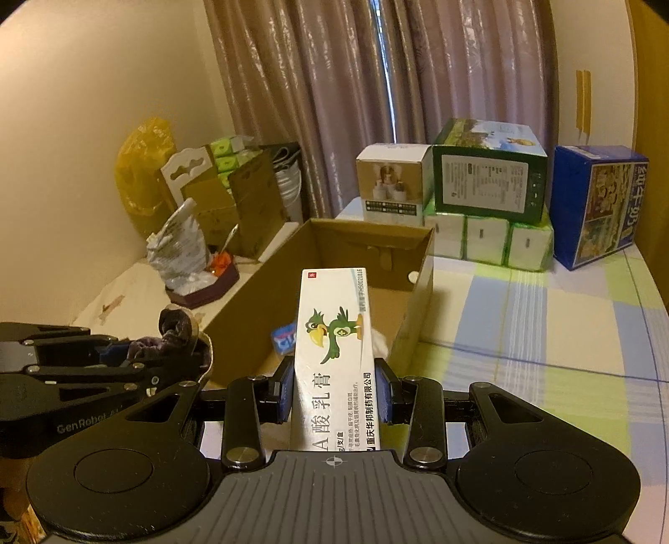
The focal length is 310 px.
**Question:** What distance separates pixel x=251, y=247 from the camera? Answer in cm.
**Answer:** 129.6

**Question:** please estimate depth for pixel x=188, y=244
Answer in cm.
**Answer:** 113.6

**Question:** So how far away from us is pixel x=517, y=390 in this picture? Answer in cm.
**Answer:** 34.7

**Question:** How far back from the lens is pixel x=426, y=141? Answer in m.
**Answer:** 1.387

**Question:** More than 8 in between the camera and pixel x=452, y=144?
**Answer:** yes

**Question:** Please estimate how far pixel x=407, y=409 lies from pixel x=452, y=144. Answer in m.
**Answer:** 0.491

